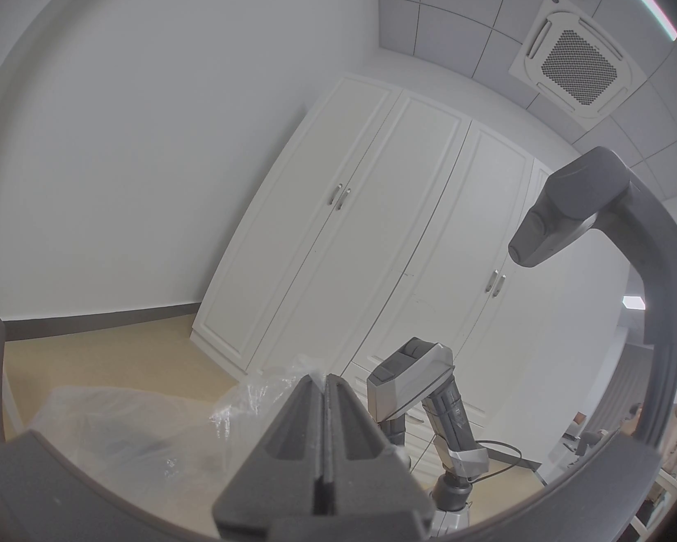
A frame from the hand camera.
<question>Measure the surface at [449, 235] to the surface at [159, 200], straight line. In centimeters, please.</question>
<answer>124.5 cm</answer>
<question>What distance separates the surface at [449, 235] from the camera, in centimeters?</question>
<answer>86.5 cm</answer>
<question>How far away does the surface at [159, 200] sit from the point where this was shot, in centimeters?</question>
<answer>67.6 cm</answer>
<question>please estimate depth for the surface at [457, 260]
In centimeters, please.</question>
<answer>85.7 cm</answer>
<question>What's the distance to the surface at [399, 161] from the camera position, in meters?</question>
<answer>0.904 m</answer>
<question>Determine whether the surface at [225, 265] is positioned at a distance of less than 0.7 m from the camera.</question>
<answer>no</answer>
